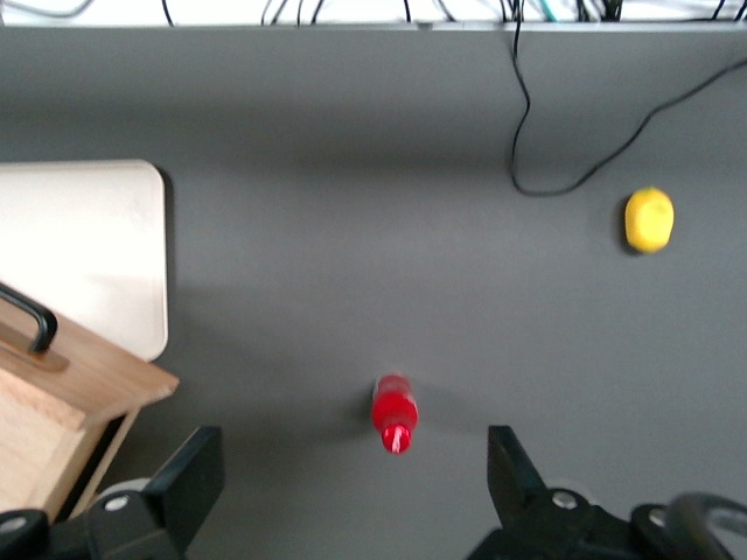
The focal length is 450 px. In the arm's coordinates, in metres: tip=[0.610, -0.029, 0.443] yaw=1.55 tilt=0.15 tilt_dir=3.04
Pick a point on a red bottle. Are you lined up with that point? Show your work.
Red bottle: pixel (395, 408)
Where the gripper would land: (371, 325)
Offset right in the picture ≈ 0.026 m
Offset up in the picture ≈ -0.077 m
Picture right, in the arm's axes = (cos(yaw), sin(yaw)) = (cos(1.55), sin(1.55)) = (0.021, 1.000)
Picture up, in the arm's axes = (-sin(yaw), cos(yaw)) = (-1.000, 0.021)
Move = offset right × picture right + offset up × picture up = 0.026 × (0.021, 1.000) + (-0.077) × (-1.000, 0.021) = (0.078, 0.024) m
New position = tip + move = (0.610, -0.029) + (0.078, 0.024) = (0.688, -0.005) m
Length of the move = √(0.078² + 0.024²) = 0.082 m
Lined up (within 0.02 m)? 0.082 ≥ 0.02, so no
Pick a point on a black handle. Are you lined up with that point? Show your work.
Black handle: pixel (44, 317)
Where the gripper would land: (371, 325)
Offset right in the picture ≈ -0.248 m
Offset up in the picture ≈ 0.033 m
Picture right, in the arm's axes = (cos(yaw), sin(yaw)) = (cos(1.55), sin(1.55)) = (0.021, 1.000)
Picture up, in the arm's axes = (-sin(yaw), cos(yaw)) = (-1.000, 0.021)
Move = offset right × picture right + offset up × picture up = -0.248 × (0.021, 1.000) + 0.033 × (-1.000, 0.021) = (-0.038, -0.247) m
New position = tip + move = (0.610, -0.029) + (-0.038, -0.247) = (0.572, -0.276) m
Length of the move = √((-0.038)² + (-0.247)²) = 0.250 m
Lined up (within 0.02 m)? 0.250 ≥ 0.02, so no
